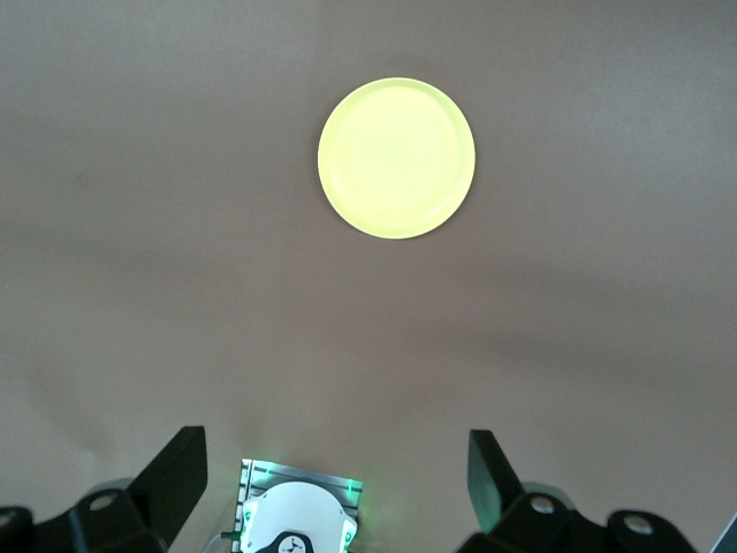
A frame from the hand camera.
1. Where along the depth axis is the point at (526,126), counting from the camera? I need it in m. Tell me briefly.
Looking through the camera, the point at (526,126) is about 0.521 m away.
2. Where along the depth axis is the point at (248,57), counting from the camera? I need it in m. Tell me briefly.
Looking through the camera, the point at (248,57) is about 0.511 m away.
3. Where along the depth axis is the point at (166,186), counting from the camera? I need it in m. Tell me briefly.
Looking through the camera, the point at (166,186) is about 0.564 m away.
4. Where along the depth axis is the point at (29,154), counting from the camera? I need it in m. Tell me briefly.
Looking through the camera, the point at (29,154) is about 0.559 m away.
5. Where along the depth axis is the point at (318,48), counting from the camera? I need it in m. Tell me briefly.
Looking through the camera, the point at (318,48) is about 0.505 m away.
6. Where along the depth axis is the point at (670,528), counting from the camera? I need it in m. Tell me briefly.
Looking through the camera, the point at (670,528) is about 0.096 m away.
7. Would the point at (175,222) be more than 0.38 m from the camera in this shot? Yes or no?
yes
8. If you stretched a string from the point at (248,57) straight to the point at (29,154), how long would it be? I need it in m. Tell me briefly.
The estimated distance from the point at (29,154) to the point at (248,57) is 0.311 m.
